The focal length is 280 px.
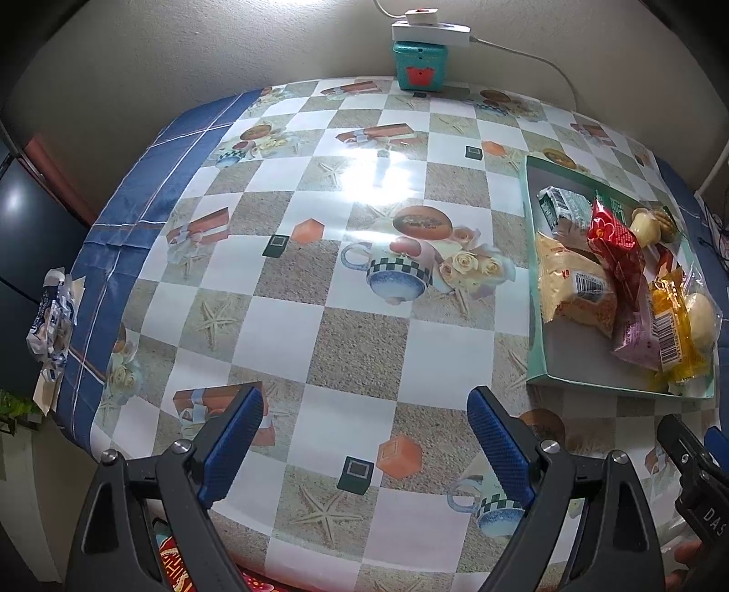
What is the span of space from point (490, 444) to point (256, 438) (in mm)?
160

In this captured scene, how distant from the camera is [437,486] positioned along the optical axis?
15.5cm

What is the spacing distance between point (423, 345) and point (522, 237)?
140mm

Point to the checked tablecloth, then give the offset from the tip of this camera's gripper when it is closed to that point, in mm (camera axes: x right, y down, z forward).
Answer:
(356, 346), offset (-5, -11, 69)

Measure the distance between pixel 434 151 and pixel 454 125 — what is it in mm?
73

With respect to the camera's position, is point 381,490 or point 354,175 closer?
point 381,490

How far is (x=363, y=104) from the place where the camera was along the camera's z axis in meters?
0.328

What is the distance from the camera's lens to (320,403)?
7.33 inches

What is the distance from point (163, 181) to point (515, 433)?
20.01 inches

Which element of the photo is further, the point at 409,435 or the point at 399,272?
the point at 399,272

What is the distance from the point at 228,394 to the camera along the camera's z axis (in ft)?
0.635

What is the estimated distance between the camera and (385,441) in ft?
0.565

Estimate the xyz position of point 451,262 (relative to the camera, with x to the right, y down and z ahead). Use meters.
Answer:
(0.071, -0.041, 0.216)

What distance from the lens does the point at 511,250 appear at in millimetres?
215

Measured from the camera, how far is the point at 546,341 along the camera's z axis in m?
0.181

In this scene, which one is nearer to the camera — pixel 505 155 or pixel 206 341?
pixel 206 341

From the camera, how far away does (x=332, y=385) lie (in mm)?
190

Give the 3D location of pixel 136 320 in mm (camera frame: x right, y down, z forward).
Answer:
(-247, 8, 231)
